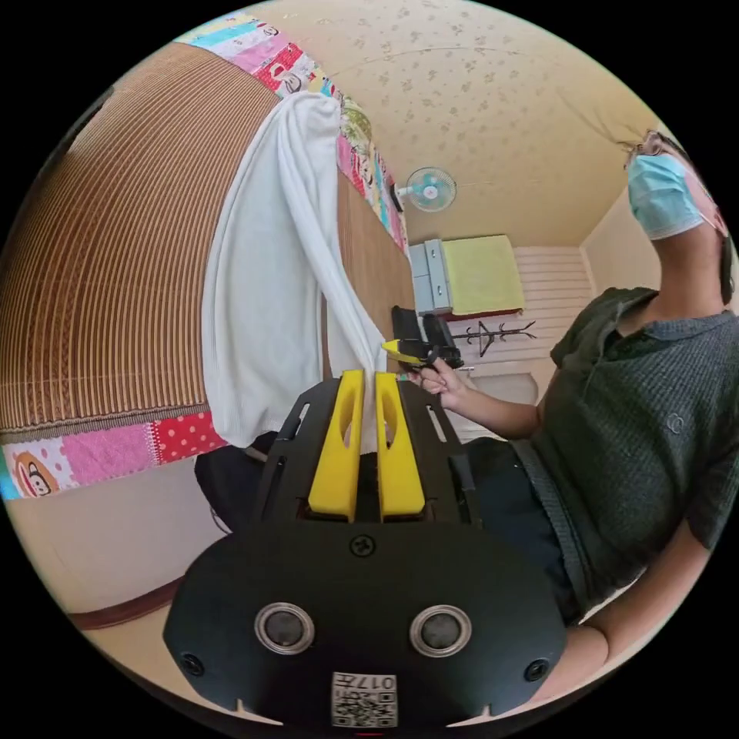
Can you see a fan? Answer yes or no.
yes
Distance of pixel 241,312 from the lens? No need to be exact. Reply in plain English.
That's 11 in.
